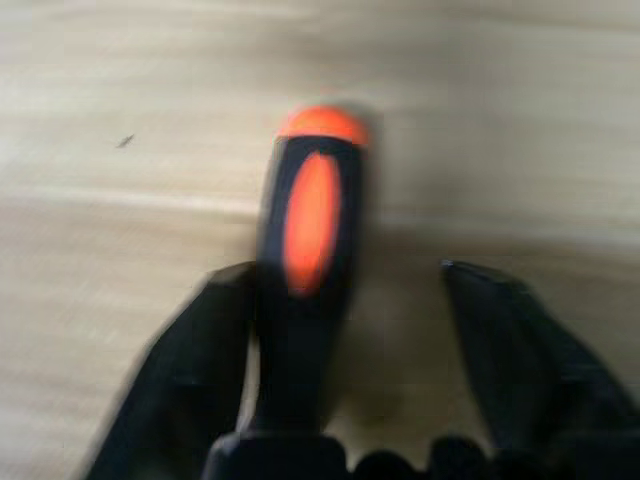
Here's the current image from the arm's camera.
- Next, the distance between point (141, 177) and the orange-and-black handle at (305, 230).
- About 6.3 cm, straight-line.
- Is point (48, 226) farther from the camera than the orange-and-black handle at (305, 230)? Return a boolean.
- True
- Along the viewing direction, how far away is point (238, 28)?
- It's 13.4 cm away.
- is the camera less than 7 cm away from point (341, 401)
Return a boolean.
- False
